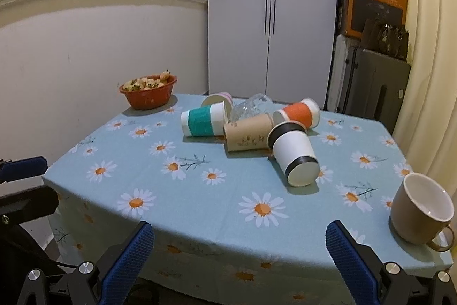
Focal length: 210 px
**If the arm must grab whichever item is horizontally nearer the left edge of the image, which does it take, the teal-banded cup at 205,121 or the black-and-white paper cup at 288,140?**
the teal-banded cup

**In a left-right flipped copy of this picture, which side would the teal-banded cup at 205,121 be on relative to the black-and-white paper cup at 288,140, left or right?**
right

